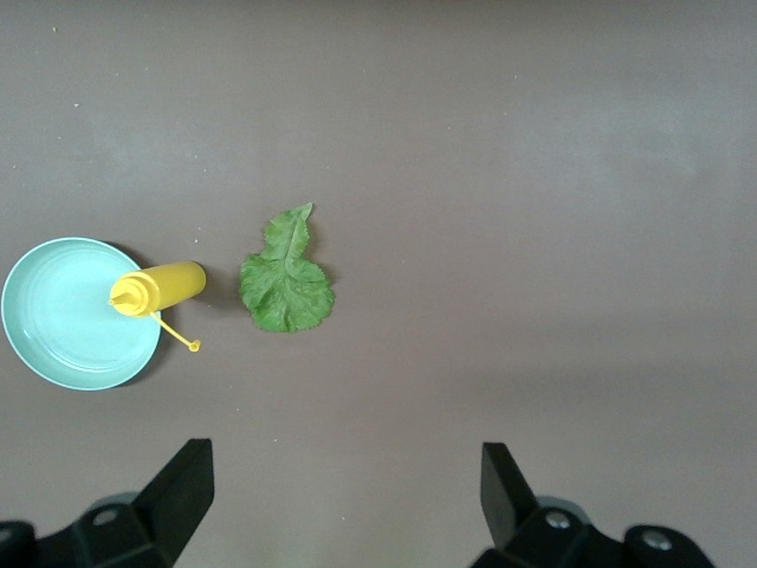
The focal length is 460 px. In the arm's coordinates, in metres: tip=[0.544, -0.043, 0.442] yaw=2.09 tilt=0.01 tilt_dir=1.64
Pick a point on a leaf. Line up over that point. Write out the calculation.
Leaf: pixel (285, 290)
Spot straight below the gripper: (366, 290)
Gap right in the picture: about -0.104 m
Gap up in the picture: about 0.003 m
Picture right, in the arm's axes = (cos(yaw), sin(yaw)) = (cos(2.09), sin(2.09)) = (-0.496, 0.868)
Picture up, in the arm's axes = (-sin(yaw), cos(yaw)) = (-0.868, -0.496)
Move = gap right * picture right + gap up * picture up = -0.104 * (-0.496, 0.868) + 0.003 * (-0.868, -0.496) = (0.049, -0.092) m
Target = tip + move = (0.544, -0.043) + (0.049, -0.092) = (0.593, -0.135) m
Distance to move = sqrt(0.049^2 + (-0.092)^2) = 0.104 m
Lined up before the move (within 0.02 m)? 0.104 >= 0.02, so no
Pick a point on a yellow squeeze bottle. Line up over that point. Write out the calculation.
Yellow squeeze bottle: pixel (143, 292)
Spot straight below the gripper: (366, 290)
Gap right in the picture: about -0.217 m
Gap up in the picture: about 0.021 m
Picture right, in the arm's axes = (cos(yaw), sin(yaw)) = (cos(2.09), sin(2.09)) = (-0.496, 0.868)
Picture up, in the arm's axes = (-sin(yaw), cos(yaw)) = (-0.868, -0.496)
Move = gap right * picture right + gap up * picture up = -0.217 * (-0.496, 0.868) + 0.021 * (-0.868, -0.496) = (0.089, -0.199) m
Target = tip + move = (0.544, -0.043) + (0.089, -0.199) = (0.633, -0.242) m
Distance to move = sqrt(0.089^2 + (-0.199)^2) = 0.218 m
Lined up before the move (within 0.02 m)? 0.218 >= 0.02, so no
